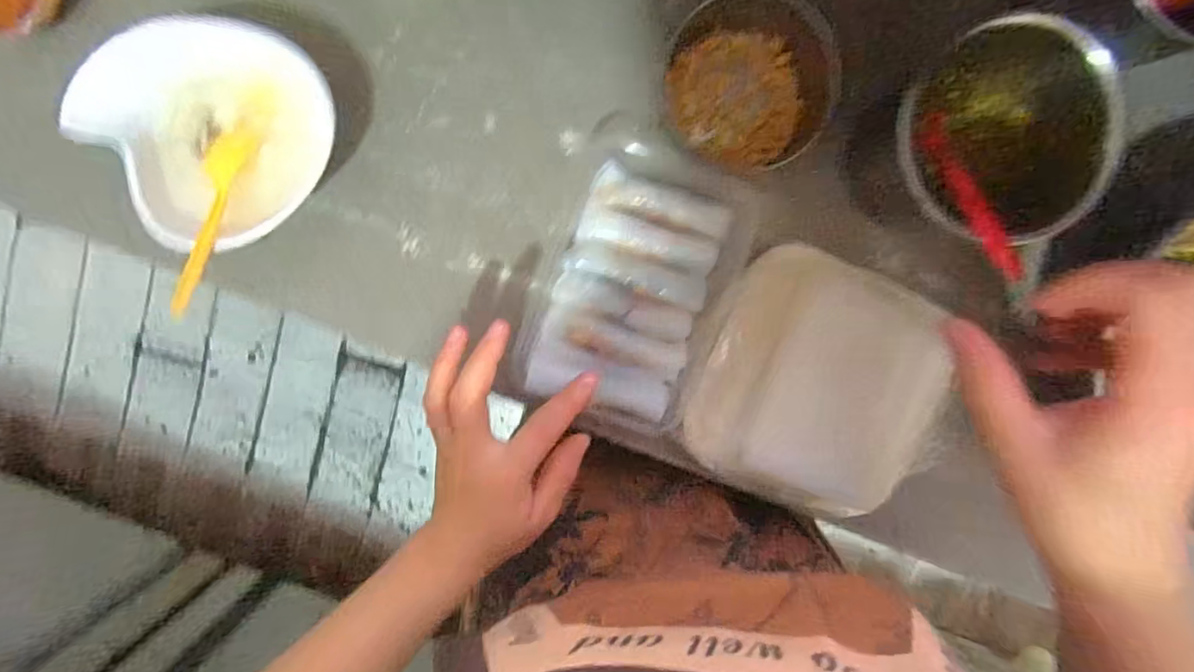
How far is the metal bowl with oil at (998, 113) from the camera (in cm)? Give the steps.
Edge pixels: (1015, 12), (1015, 246)
Actual span parallel to the image plane ≈ 13.2 cm
Span in pixels = 246 - 12 = 234 px
Focal length ≈ 540 px
Depth = focal length · actual span / span in pixels = 540 · 13.2 / 234 = 30.5 cm
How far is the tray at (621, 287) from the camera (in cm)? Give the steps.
Edge pixels: (625, 113), (536, 396)
Actual span parallel to the image plane ≈ 19.3 cm
Span in pixels = √((625 - 536)² + (396 - 113)²) = 297 px
Depth = focal length · actual span / span in pixels = 540 · 19.3 / 297 = 35.1 cm
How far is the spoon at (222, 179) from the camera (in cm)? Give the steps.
Edge pixels: (253, 125), (170, 312)
Actual span parallel to the image plane ≈ 11.9 cm
Span in pixels = √((253 - 170)² + (312 - 125)²) = 205 px
Depth = focal length · actual span / span in pixels = 540 · 11.9 / 205 = 31.3 cm
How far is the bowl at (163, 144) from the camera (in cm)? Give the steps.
Edge pixels: (58, 130), (336, 130)
Actual span parallel to the image plane ≈ 16.7 cm
Span in pixels = 336 - 58 = 278 px
Depth = focal length · actual span / span in pixels = 540 · 16.7 / 278 = 32.4 cm
